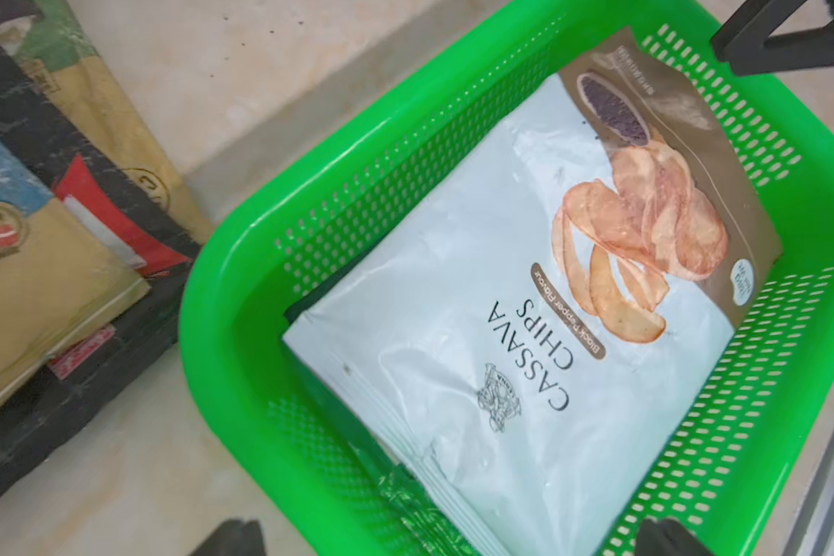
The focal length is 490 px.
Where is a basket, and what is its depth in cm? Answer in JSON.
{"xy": [342, 196], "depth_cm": 24.7}
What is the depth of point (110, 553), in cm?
24.3
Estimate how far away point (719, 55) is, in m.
0.248
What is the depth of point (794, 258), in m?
0.337
